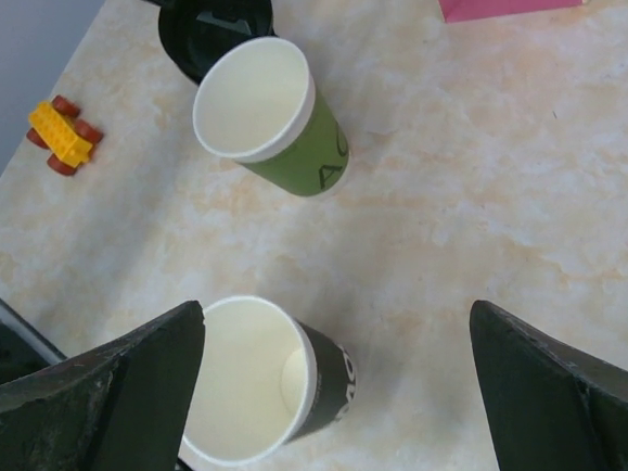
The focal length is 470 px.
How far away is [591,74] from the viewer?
0.327 m

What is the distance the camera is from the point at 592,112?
12.51 inches

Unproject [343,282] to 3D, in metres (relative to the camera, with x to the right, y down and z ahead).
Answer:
(0.023, 0.037, 0.363)

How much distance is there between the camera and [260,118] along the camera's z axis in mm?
339

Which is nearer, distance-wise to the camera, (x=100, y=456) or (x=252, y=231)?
(x=100, y=456)

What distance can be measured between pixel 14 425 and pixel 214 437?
213mm

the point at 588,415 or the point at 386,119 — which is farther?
the point at 386,119

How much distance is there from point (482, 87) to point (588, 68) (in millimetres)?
76

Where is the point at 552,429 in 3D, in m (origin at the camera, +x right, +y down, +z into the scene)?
(0.046, 0.037, 0.086)

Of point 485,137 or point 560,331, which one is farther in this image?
point 485,137

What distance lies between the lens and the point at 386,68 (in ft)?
1.333

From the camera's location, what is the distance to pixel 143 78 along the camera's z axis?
54.8 centimetres

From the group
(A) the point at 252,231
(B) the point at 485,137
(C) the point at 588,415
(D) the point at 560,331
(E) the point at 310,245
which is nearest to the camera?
(C) the point at 588,415

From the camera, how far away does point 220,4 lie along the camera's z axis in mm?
386

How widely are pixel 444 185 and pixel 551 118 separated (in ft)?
0.295

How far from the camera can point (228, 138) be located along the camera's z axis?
32.1 centimetres

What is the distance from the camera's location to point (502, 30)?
36.9 cm

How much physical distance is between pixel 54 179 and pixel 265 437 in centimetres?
43.4

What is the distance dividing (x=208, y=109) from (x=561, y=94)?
25.3 cm

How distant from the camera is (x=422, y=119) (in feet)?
1.233

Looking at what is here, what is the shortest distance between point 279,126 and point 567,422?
0.981ft

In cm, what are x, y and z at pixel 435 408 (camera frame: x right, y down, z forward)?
(8.1, 11.5, 30.5)

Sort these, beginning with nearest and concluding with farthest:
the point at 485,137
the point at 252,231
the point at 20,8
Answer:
the point at 485,137 → the point at 252,231 → the point at 20,8
